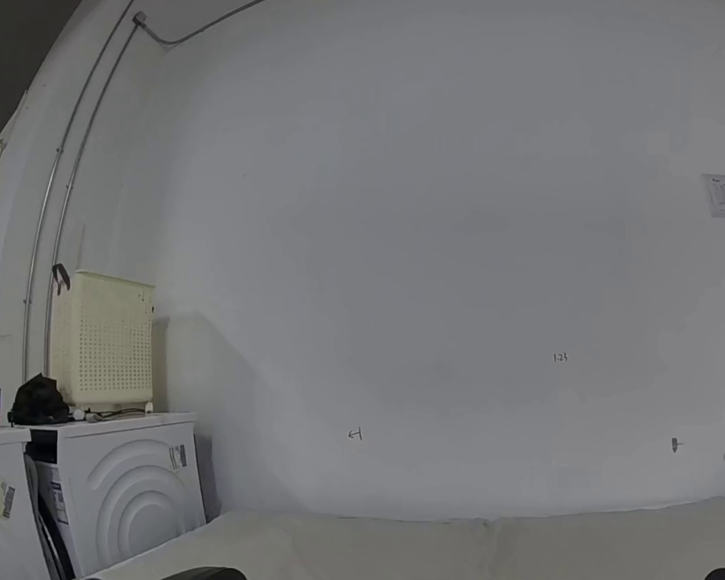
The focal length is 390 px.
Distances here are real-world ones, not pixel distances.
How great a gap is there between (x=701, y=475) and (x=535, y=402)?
1.891 feet

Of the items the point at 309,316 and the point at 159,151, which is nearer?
the point at 309,316

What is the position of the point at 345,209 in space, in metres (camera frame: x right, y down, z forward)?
(-0.065, -0.283, 1.394)

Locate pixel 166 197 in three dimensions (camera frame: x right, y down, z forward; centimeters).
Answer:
(-98.1, -48.6, 184.2)

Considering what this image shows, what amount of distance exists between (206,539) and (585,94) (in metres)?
1.832

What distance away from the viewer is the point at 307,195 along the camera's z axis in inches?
58.07

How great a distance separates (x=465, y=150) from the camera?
127.8 cm

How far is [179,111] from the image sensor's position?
78.88 inches

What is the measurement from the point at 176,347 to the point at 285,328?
0.574 meters

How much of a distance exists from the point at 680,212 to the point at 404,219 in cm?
89.9

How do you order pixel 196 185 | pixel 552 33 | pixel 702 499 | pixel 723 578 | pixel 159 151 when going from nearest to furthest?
pixel 723 578 < pixel 702 499 < pixel 552 33 < pixel 196 185 < pixel 159 151

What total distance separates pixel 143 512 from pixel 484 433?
1.083 meters

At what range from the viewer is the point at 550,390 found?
99.4cm

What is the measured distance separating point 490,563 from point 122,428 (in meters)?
1.074

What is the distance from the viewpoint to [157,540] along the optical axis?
1.004 meters

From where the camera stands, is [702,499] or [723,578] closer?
[723,578]

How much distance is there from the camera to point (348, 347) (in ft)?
4.160

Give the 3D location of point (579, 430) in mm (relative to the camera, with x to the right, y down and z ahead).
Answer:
(600, 383, 933)

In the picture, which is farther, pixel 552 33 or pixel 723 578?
pixel 552 33

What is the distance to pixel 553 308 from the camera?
104.8 centimetres

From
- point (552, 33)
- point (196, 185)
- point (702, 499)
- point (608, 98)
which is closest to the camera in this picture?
point (702, 499)

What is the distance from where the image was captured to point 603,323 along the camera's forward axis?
0.980 meters

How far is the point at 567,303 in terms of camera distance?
1035 mm
